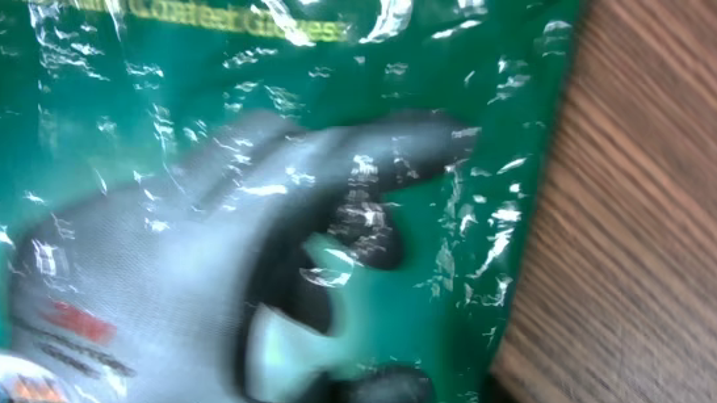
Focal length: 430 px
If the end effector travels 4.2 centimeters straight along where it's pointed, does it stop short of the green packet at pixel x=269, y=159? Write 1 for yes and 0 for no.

0

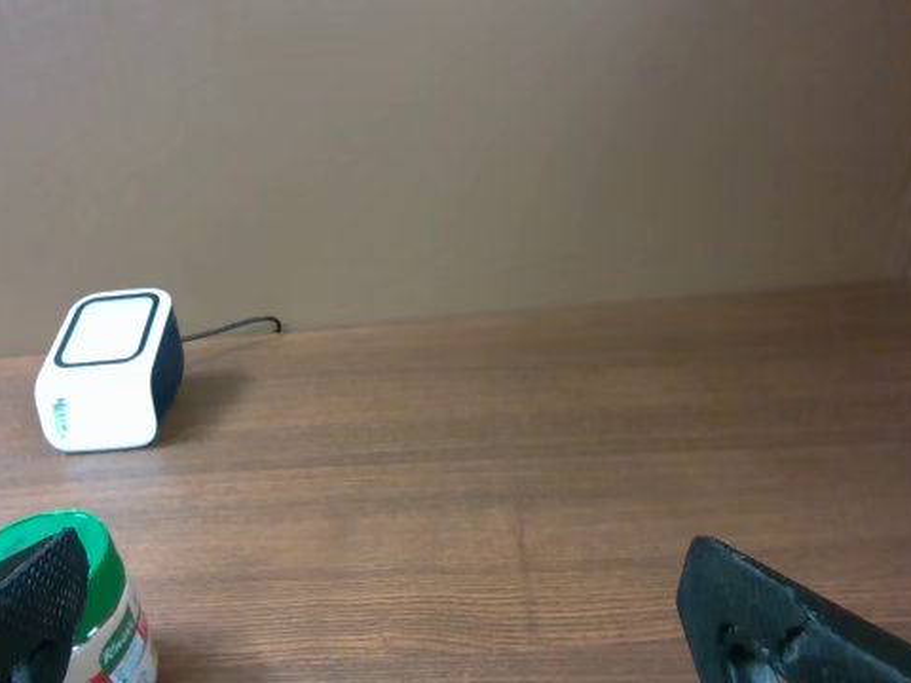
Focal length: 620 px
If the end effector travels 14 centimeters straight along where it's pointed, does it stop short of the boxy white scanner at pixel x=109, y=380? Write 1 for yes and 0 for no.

1

